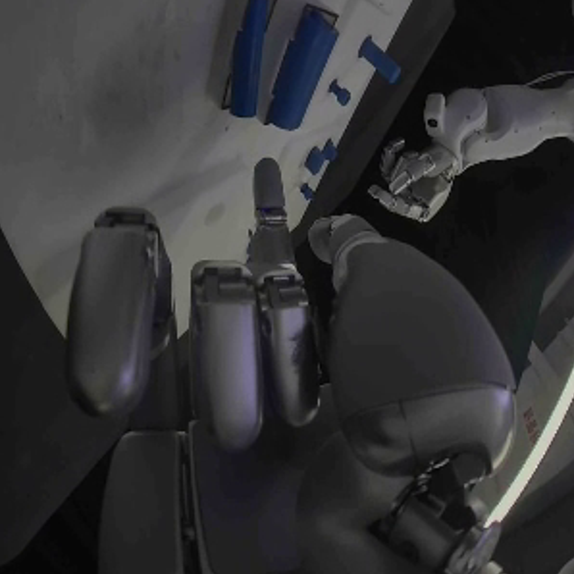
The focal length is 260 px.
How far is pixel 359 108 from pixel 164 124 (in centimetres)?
34.9

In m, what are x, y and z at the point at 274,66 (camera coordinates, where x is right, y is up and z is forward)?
(-0.010, 0.103, 0.130)

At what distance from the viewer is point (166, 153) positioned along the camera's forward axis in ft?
0.437

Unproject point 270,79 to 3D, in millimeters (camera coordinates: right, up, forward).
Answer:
(-12, 99, 137)

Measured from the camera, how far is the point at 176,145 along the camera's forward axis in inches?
5.33

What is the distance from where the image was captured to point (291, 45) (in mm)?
122

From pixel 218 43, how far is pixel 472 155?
46.1 cm

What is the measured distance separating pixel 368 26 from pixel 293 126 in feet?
0.435

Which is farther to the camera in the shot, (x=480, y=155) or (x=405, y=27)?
(x=480, y=155)

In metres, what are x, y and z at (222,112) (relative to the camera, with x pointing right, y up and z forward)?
(-0.043, 0.087, 0.147)

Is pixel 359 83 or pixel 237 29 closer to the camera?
pixel 237 29

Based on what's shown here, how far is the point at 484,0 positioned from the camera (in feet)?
2.024

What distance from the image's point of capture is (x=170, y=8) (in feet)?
0.251

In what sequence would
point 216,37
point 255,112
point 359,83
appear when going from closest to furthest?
1. point 216,37
2. point 255,112
3. point 359,83

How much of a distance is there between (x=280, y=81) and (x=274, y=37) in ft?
0.081

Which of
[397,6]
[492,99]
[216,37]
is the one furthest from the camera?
[492,99]

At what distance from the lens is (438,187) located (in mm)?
394

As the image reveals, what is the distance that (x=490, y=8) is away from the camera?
609 millimetres

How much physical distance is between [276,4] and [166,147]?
86 millimetres

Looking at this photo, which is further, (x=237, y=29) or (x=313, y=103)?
(x=313, y=103)

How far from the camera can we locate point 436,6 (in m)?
0.298

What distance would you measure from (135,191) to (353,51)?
0.213m

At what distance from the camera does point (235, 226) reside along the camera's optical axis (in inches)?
11.09
